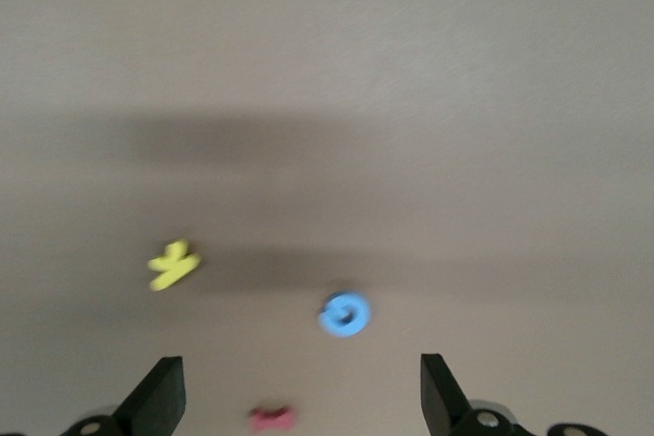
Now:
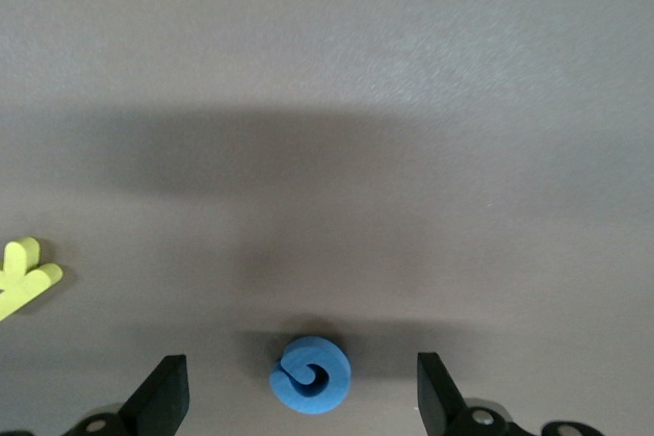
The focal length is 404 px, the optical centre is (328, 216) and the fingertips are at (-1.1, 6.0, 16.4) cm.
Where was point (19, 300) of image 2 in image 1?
[175, 276]
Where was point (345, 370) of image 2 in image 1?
[366, 309]
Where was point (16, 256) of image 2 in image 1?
[174, 251]
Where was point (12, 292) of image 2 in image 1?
[172, 272]
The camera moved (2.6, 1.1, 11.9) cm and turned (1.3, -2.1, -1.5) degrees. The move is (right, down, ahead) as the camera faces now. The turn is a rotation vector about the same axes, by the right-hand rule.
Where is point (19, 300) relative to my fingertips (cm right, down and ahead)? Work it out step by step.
Same point in image 1: (175, 276)
Lens distortion: small
Without the rotation = (175, 276) rotated by (-1.3, 2.1, 1.5) degrees = (190, 281)
Shift in x = 190 − 19 = 171 px
Pixels from centre = 190 − 328 = -138 px
Depth = (focal length × move right − pixels from centre × move ahead) / shift = (404 × 2.6 − (-138) × 11.9) / 171 = (1050.4 − (-1642.2)) / 171 = 2692.6 / 171 = 15.7 cm
Right of the camera ≈ -12.2 cm
Down from the camera ≈ 3.3 cm
Offset = (right, down, depth) − fingertips = (-12.2, 3.3, 15.7) − (-1.1, 6.0, 16.4) = (-11.1, -2.7, -0.7) cm
Would the fingertips close on that exact spot? no
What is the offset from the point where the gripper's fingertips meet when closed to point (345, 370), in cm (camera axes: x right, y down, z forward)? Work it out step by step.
Same point in image 1: (366, 309)
Lens distortion: small
Without the rotation = (366, 309) rotated by (-1.3, 2.1, 1.5) degrees = (379, 320)
Shift in y = 320 − 370 = -50 px
Pixels from centre = 320 − 216 = 104 px
Depth = (focal length × move down − pixels from centre × move ahead) / shift = (404 × 1.1 − 104 × 11.9) / (-50) = (444.4 − 1237.6) / (-50) = -793.2 / (-50) = 15.9 cm
Right of the camera = (x − centre x) × depth / focal length = (345 − 328) × 15.9 / 404 = 0.7 cm
Down from the camera = (y − centre y) × depth / focal length = (370 − 216) × 15.9 / 404 = 6.1 cm
Offset = (right, down, depth) − fingertips = (0.7, 6.1, 15.9) − (-1.1, 6.0, 16.4) = (1.8, 0.1, -0.5) cm
Would the fingertips close on that exact spot? yes
